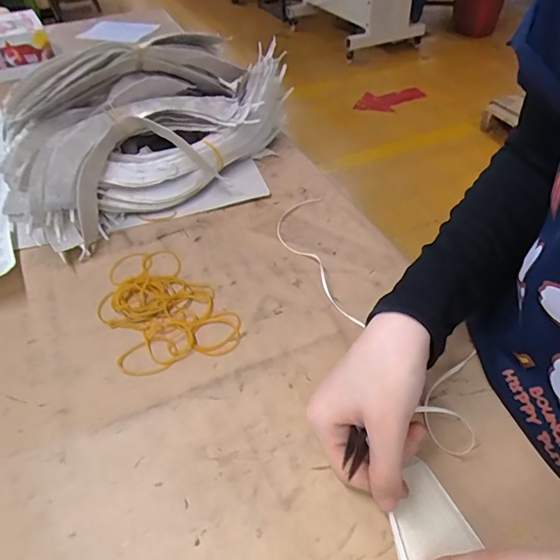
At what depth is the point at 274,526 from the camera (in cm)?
27.0

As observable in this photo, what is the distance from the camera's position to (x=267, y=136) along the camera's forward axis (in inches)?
22.98

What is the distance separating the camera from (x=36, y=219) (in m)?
0.435

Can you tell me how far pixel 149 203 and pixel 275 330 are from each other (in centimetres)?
22.2

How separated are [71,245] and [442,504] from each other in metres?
0.401

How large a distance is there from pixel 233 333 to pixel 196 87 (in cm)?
33.3

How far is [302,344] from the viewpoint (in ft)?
1.210

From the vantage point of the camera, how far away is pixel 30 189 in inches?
17.34

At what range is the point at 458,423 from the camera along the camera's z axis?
30.6 centimetres

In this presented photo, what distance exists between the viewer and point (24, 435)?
1.064 ft

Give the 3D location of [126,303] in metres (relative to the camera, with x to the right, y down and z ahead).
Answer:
(-0.136, 0.022, 0.405)

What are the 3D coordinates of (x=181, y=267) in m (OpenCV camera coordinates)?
(-0.096, -0.011, 0.445)

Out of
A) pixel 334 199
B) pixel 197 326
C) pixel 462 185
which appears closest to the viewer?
pixel 197 326

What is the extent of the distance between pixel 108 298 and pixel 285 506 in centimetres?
25.2

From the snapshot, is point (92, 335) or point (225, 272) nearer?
point (92, 335)

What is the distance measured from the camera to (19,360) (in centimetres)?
37.9

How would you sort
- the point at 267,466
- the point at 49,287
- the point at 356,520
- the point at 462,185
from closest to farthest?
the point at 356,520, the point at 267,466, the point at 49,287, the point at 462,185

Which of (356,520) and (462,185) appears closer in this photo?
(356,520)

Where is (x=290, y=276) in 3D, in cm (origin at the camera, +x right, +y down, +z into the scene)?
(1.0, -0.3, 43.0)

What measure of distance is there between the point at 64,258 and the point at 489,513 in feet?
1.390

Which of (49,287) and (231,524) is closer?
(231,524)

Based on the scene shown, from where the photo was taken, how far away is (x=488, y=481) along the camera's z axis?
0.921 feet

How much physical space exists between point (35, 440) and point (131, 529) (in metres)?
0.102
